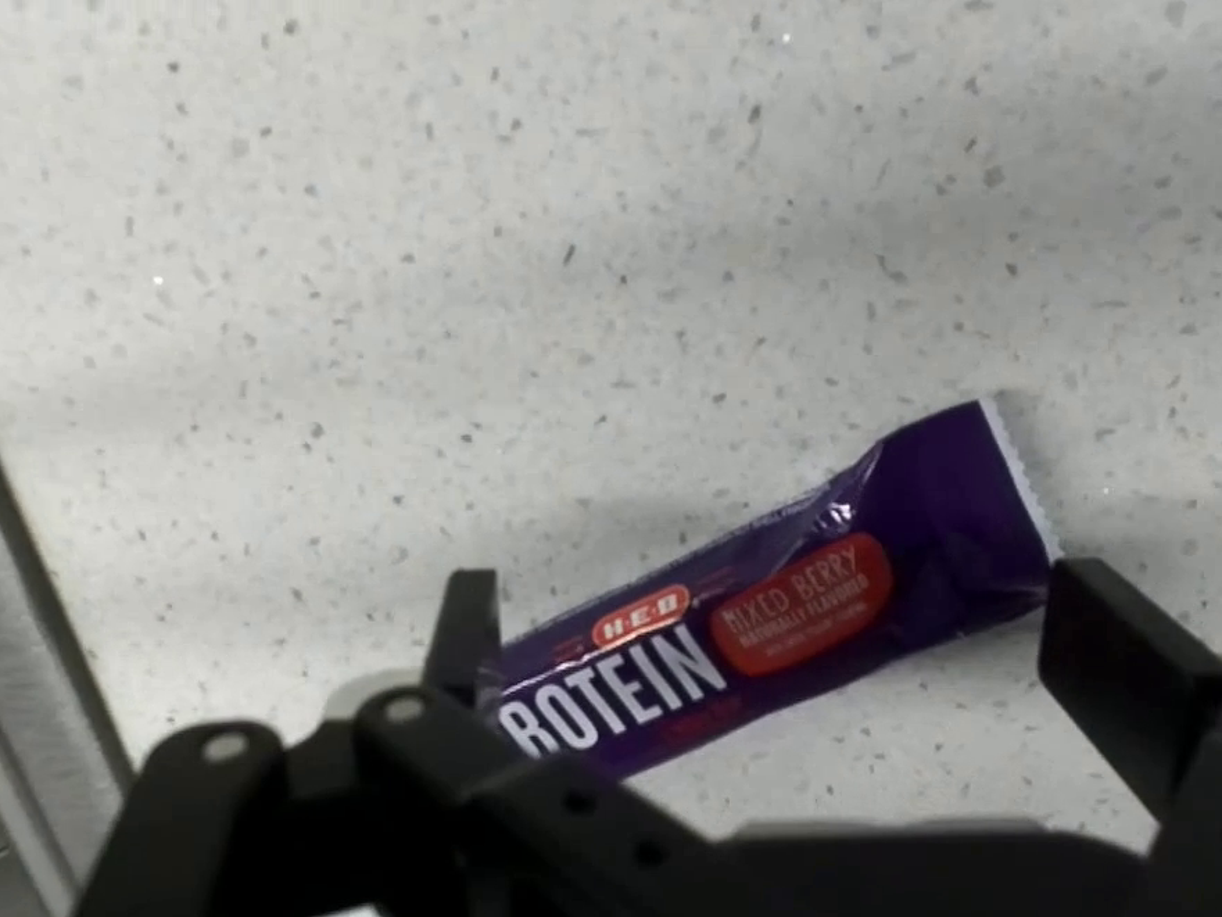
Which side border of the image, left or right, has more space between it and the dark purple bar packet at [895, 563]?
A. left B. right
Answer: A. left
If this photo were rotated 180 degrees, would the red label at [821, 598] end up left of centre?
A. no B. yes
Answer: B. yes
